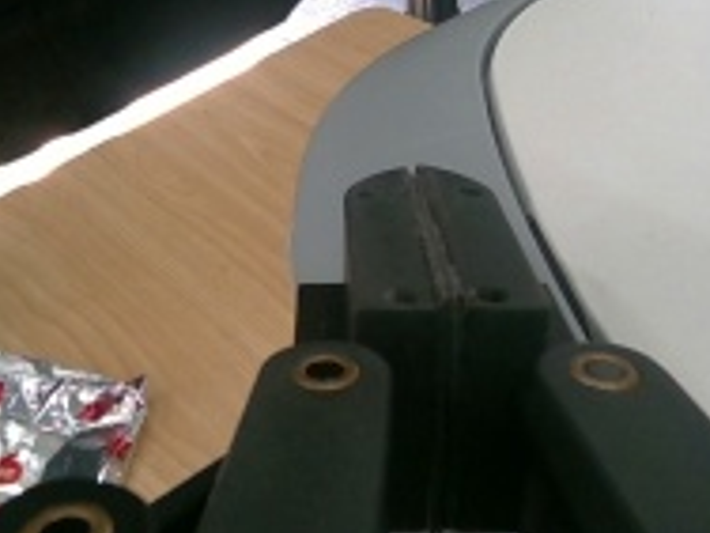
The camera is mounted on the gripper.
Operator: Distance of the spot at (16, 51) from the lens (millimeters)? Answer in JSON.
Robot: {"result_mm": 1308}
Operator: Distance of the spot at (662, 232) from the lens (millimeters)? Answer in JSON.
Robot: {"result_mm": 122}
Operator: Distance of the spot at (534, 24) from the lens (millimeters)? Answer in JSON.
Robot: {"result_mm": 172}
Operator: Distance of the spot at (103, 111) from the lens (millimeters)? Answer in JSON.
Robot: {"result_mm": 1485}
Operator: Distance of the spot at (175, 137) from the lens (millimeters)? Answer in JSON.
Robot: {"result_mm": 606}
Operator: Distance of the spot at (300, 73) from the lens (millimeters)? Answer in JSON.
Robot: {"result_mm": 651}
